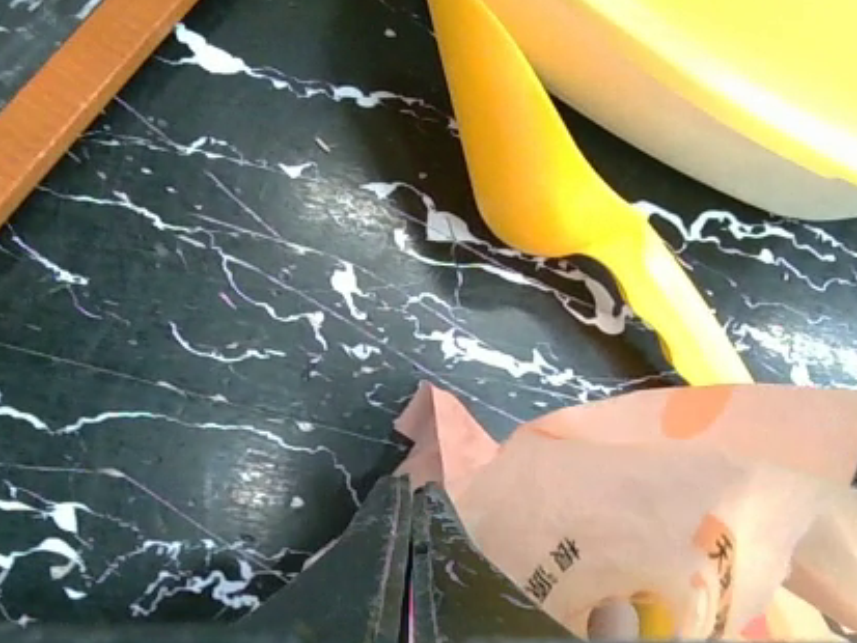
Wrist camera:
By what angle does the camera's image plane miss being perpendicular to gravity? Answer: 25°
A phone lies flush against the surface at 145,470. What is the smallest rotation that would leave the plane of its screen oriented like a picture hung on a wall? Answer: 90°
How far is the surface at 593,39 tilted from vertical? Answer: 18°
